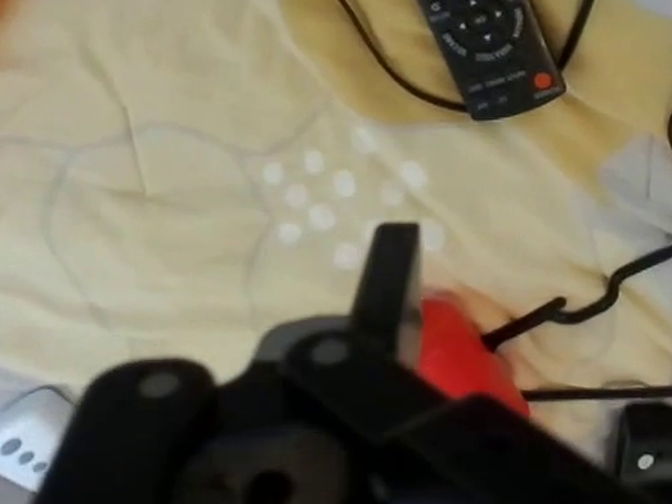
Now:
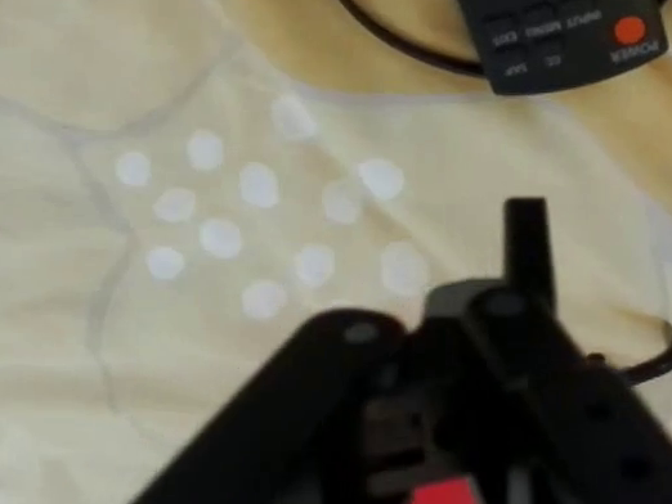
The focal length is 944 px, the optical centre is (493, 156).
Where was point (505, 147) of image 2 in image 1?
[485, 154]
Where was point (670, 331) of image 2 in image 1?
[605, 279]
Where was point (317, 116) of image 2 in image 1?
[375, 138]
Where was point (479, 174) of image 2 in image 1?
[470, 172]
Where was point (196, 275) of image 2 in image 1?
[307, 241]
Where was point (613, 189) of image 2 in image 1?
[552, 180]
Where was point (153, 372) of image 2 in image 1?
[281, 307]
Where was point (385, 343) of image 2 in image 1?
on the gripper
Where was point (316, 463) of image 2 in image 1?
on the gripper
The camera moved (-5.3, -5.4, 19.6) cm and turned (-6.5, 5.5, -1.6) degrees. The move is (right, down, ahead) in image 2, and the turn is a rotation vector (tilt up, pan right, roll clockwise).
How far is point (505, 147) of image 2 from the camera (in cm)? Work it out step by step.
Match in image 1: (485, 154)
Lens distortion: small
Corrected for the turn = (485, 154) rotated by (6.5, -5.5, 1.6) degrees = (395, 45)
Parallax in x = 395 - 505 = -110 px
Pixels from centre = 395 - 493 = -98 px
Depth = (focal length · move right - pixels from centre · move ahead) / parallax = (944 · (-5.3) - (-98) · 19.6) / (-110) = (-5003.2 - (-1920.8)) / (-110) = -3082.4 / (-110) = 28.0 cm
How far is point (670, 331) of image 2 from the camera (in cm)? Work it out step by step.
Match in image 1: (605, 279)
Lens distortion: small
Corrected for the turn = (605, 279) rotated by (6.5, -5.5, 1.6) degrees = (511, 172)
Parallax in x = 511 - 670 = -159 px
Pixels from centre = 511 - 493 = 18 px
Depth = (focal length · move right - pixels from centre · move ahead) / parallax = (944 · (-5.3) - 18 · 19.6) / (-159) = (-5003.2 - 352.8) / (-159) = -5356 / (-159) = 33.7 cm
